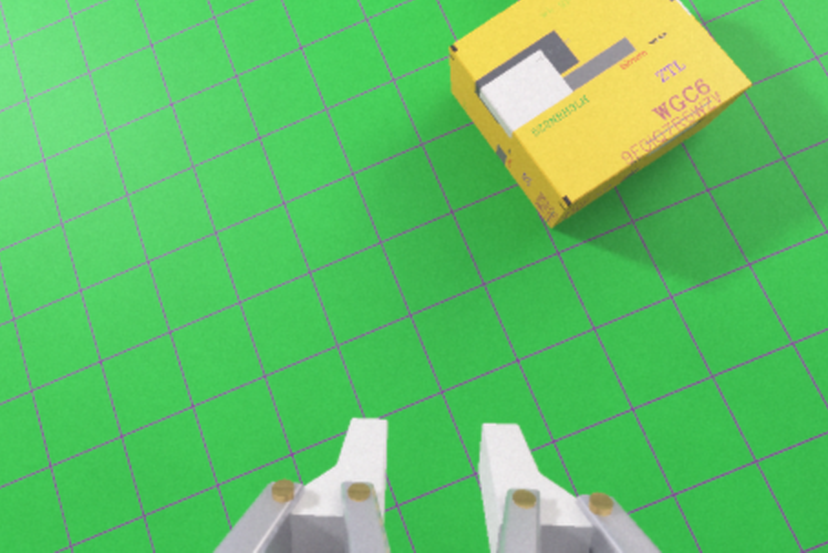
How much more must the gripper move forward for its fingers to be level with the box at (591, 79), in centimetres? 18.8
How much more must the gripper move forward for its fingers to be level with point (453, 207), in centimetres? 22.0
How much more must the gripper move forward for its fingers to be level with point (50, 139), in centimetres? 26.4
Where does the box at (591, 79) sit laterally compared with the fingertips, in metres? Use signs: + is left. -0.082
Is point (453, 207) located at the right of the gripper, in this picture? Yes.
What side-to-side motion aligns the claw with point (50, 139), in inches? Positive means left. 9.2
